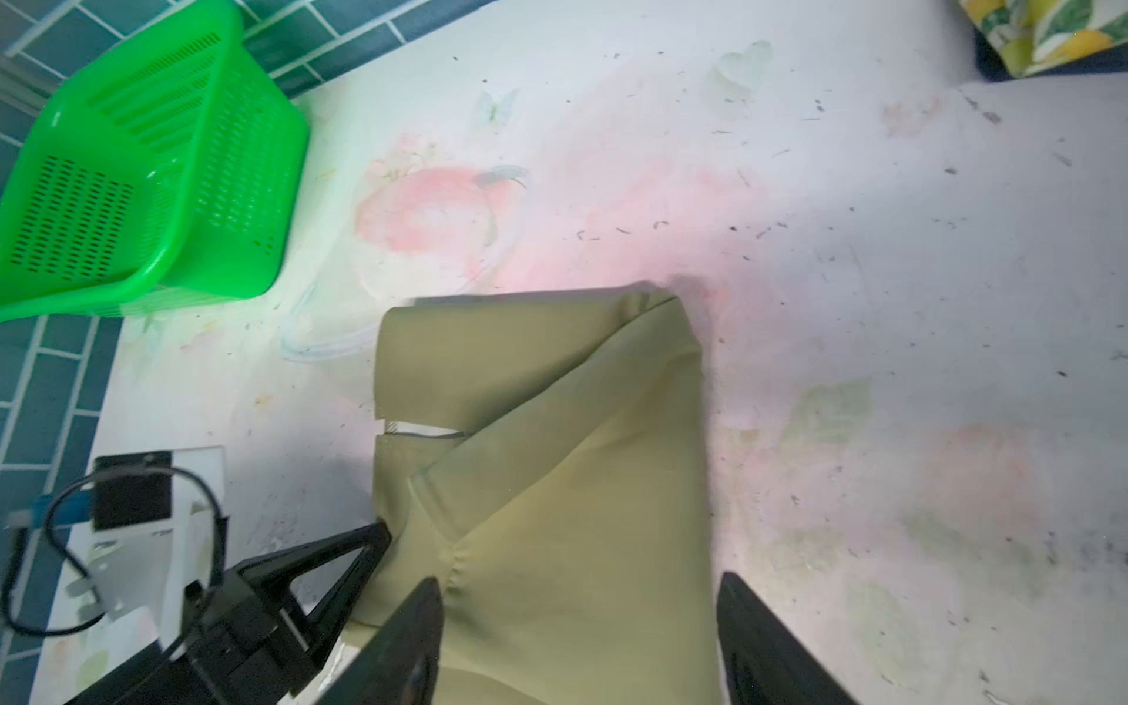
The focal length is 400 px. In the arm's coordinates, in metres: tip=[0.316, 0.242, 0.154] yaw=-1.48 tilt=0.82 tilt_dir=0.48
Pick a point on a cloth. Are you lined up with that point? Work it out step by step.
Cloth: pixel (550, 512)
Where the gripper would land if lowered straight down: (662, 530)
Gap right in the image ≈ -0.065 m
Gap up in the image ≈ 0.007 m
Image right, in the arm's axes = (cos(yaw), sin(yaw)) = (cos(-1.48), sin(-1.48)) = (0.091, -0.996)
Image up, in the arm's axes = (-sin(yaw), cos(yaw)) = (0.996, 0.091)
Move = gap right × image right + gap up × image up = -0.065 × (0.091, -0.996) + 0.007 × (0.996, 0.091) = (0.001, 0.065) m
Target = tip + move = (0.316, 0.242) + (0.001, 0.065) = (0.317, 0.307) m
Distance to move = √(0.001² + 0.065²) = 0.065 m
Lined up (within 0.02 m)? 0.065 ≥ 0.02, so no
